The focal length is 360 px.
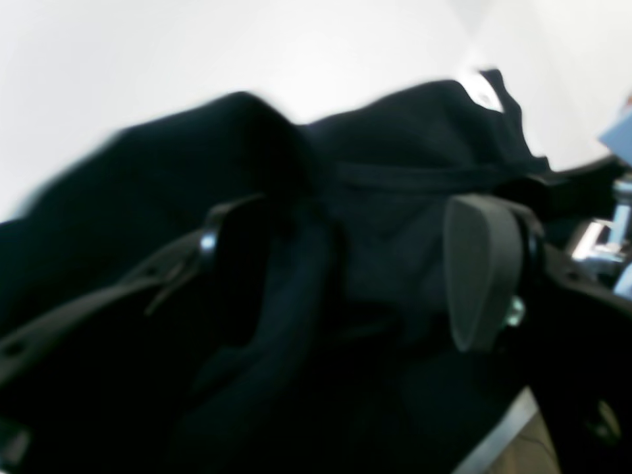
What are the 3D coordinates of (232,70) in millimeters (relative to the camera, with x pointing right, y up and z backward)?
(-48, 97, -216)

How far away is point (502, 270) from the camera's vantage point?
0.241ft

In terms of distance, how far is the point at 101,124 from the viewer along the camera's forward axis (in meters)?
0.190

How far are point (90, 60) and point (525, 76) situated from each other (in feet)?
1.049

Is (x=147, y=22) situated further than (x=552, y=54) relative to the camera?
No

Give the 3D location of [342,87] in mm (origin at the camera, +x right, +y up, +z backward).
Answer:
(18, 97, -233)

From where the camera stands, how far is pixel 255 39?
228 mm

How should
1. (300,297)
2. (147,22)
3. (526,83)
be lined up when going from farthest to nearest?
1. (526,83)
2. (147,22)
3. (300,297)

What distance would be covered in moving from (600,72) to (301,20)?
322 millimetres

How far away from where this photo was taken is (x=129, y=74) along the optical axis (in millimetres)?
202

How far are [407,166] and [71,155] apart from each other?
162 mm

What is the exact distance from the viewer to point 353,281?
166mm

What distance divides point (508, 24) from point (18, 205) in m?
0.381

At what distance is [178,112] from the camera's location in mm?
191

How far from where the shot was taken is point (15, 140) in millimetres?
179

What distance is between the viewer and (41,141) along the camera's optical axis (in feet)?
0.596
